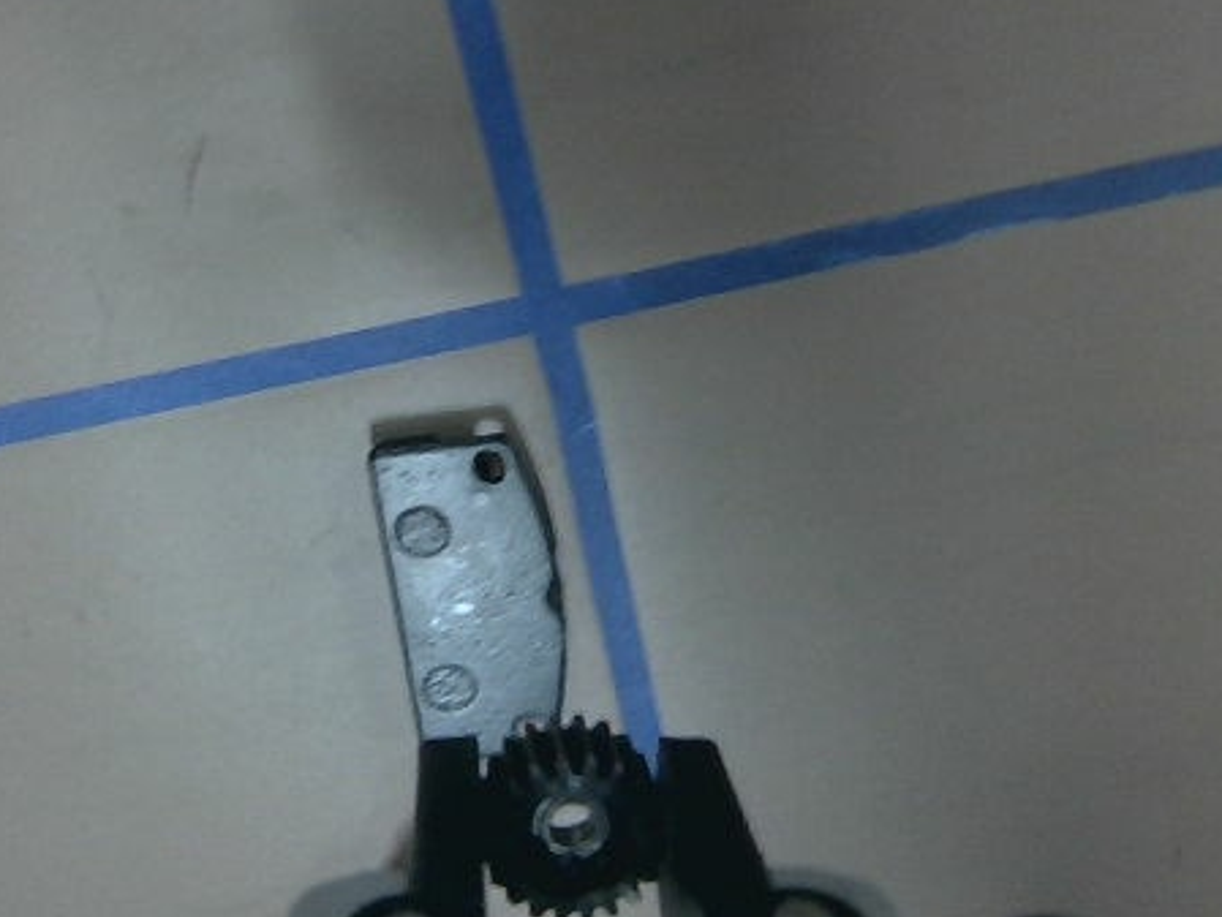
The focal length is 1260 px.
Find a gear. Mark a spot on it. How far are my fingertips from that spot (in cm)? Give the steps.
Where the fingertips would meet: at (567, 816), depth ≈ 16.0 cm
Gear: at (575, 814), depth ≈ 15.4 cm
Forward = object depth - fingertip depth = 15.4 - 16.0 = -0.6 cm
Right of the fingertips ≈ 0.0 cm
Down from the fingertips ≈ -0.3 cm
Straight-line distance = sqrt(forward^2 + right^2 + down^2) = sqrt((-0.6)^2 + 0.0^2 + (-0.3)^2) = 0.7 cm
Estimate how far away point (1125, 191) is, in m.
0.29
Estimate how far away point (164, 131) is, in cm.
27.3
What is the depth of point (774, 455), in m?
0.30
